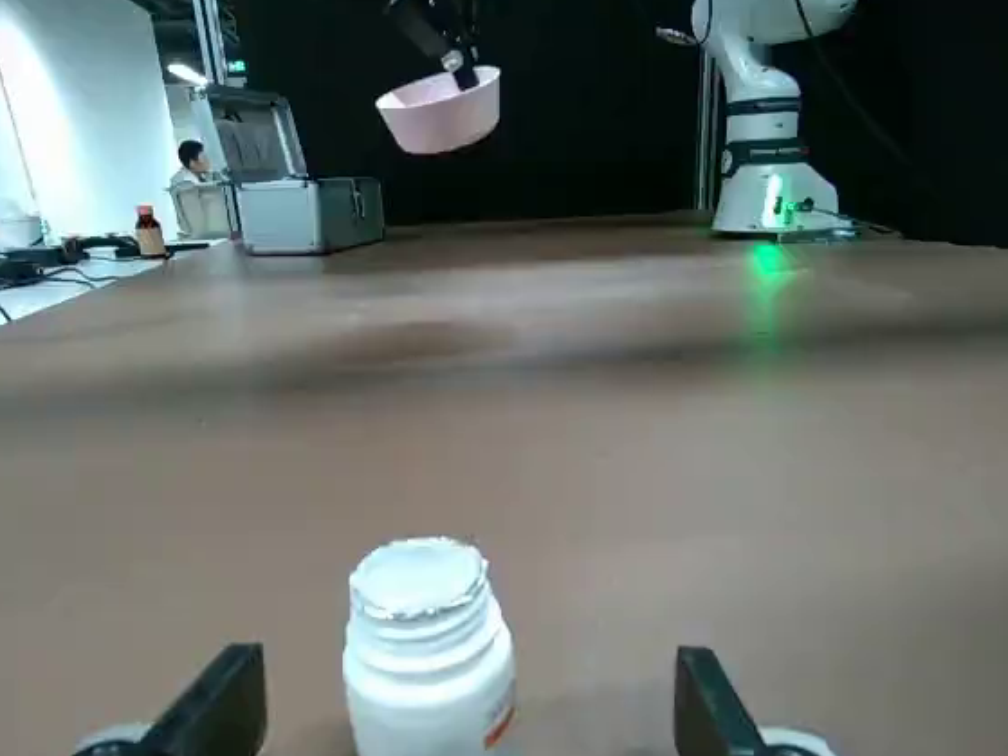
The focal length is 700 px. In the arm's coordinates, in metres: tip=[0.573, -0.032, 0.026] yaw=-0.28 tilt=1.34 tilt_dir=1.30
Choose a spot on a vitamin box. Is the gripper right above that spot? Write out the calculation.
Vitamin box: at (431, 686)
Spot straight below the gripper: (474, 655)
Offset right in the image ≈ -0.005 m
Offset up in the image ≈ -0.025 m
Image right, in the arm's axes = (cos(yaw), sin(yaw)) = (cos(-0.28), sin(-0.28)) = (0.961, -0.276)
Image up, in the arm's axes = (-sin(yaw), cos(yaw)) = (0.276, 0.961)
Move = offset right × image right + offset up × image up = -0.005 × (0.961, -0.276) + (-0.025) × (0.276, 0.961) = (-0.012, -0.023) m
Target = tip + move = (0.573, -0.032) + (-0.012, -0.023) = (0.561, -0.055) m
Distance to move = √((-0.012)² + (-0.023)²) = 0.026 m
Lined up (within 0.02 m)? 0.026 ≥ 0.02, so no
